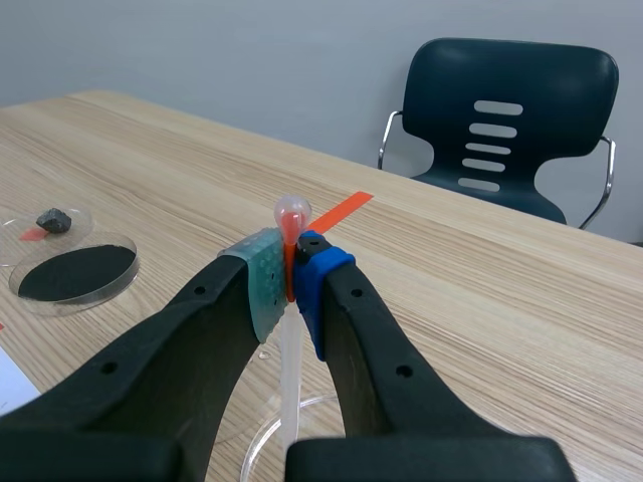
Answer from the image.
Question: Looking at this photo, what's the depth of pixel (41,373)? [inches] Round it.
Answer: 9 inches.

Question: How much farther into the scene does pixel (182,267) lie than pixel (296,254)? [inches] Round it.
Answer: 8 inches.

Question: Does pixel (190,34) fall at a range of less than 20 inches from the camera? Answer yes or no.
Answer: No.

Question: How far from the camera would you say pixel (244,167) is? [inches] Round it.
Answer: 19 inches.

Question: Would you say pixel (148,131) or pixel (79,87) is farther from the camera?
Answer: Pixel (79,87).

Question: how far apart pixel (296,254) and pixel (182,267)
[inches] Round it.
Answer: 9 inches.

